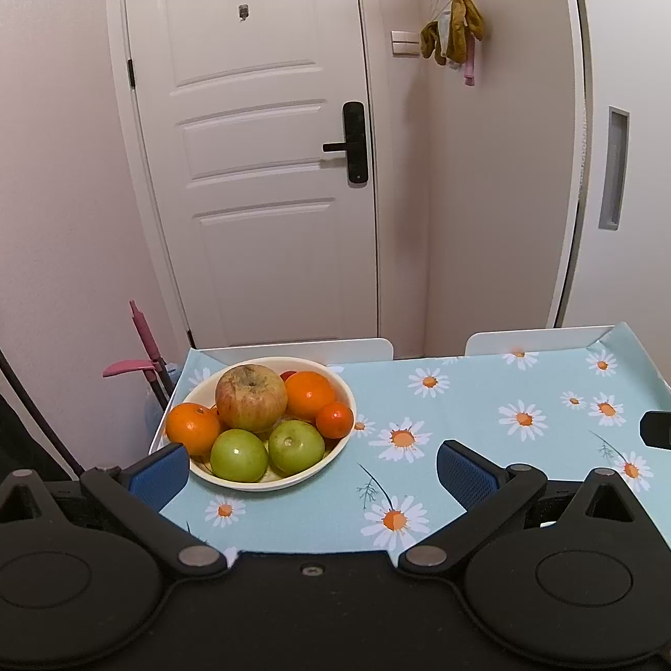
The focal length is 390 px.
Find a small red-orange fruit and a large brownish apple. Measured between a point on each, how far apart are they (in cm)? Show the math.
Small red-orange fruit: pixel (335, 418), depth ≈ 36.2 cm
Large brownish apple: pixel (251, 398), depth ≈ 36.1 cm
Offset across the image ≈ 8.1 cm
Depth offset = 36.2 - 36.1 = 0.1 cm
Total distance = √(offset across the image² + depth offset²) = √(8.1² + 0.1²) = 8.1 cm
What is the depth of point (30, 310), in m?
0.686
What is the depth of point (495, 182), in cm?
67.3
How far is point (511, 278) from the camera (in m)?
0.689
